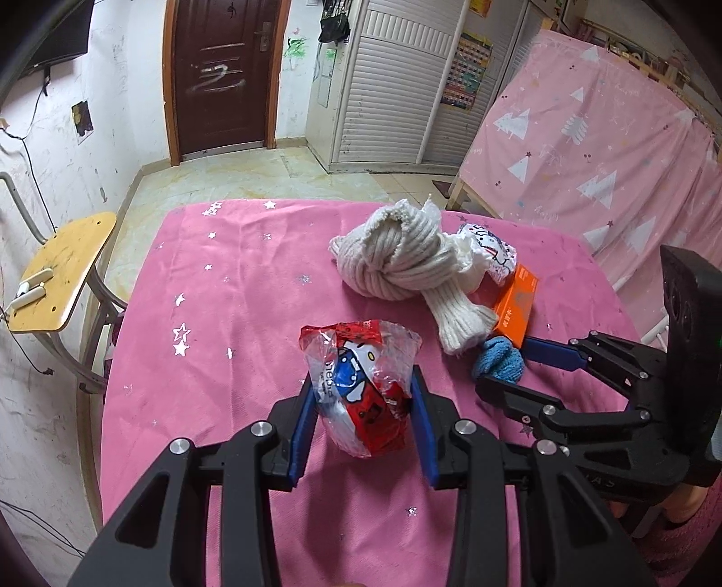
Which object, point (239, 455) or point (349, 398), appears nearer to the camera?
point (239, 455)

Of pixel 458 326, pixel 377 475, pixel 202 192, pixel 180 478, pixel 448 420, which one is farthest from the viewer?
pixel 202 192

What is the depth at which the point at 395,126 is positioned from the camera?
5.451ft

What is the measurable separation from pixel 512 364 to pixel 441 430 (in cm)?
9.9

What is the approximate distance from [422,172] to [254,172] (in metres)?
1.341

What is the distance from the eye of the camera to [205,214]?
0.700 feet

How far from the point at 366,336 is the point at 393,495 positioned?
0.277 ft

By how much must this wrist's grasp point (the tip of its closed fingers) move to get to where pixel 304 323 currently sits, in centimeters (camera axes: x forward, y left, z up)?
(3.9, 3.6, 2.5)

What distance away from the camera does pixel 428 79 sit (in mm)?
1392

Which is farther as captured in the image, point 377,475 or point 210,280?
point 210,280

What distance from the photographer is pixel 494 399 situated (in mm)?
143

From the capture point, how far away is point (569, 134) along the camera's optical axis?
0.900 meters

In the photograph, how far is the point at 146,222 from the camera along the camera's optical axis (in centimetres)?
123.0

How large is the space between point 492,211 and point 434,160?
968 mm

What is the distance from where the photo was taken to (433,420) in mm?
84

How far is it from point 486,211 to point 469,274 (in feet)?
5.566

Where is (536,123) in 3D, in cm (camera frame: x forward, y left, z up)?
(102.5, -93.7, 99.0)

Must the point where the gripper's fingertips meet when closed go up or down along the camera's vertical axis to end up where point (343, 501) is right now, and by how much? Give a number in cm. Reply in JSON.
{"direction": "down", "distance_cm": 6.0}

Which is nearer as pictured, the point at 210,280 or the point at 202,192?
the point at 210,280

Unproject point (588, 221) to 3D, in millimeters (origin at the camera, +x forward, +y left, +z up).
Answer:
(964, -1095, 419)

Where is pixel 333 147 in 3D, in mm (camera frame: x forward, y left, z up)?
(1652, 197, 1088)

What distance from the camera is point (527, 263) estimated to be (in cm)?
26.8

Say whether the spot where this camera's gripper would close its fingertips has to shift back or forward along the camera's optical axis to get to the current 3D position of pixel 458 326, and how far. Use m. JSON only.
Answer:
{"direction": "forward", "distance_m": 0.026}

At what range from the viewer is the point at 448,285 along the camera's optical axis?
0.544ft

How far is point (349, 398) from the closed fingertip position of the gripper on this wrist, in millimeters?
34

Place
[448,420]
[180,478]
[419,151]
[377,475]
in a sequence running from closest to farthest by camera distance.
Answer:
[180,478] < [448,420] < [377,475] < [419,151]

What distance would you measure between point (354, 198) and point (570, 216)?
127.1 cm
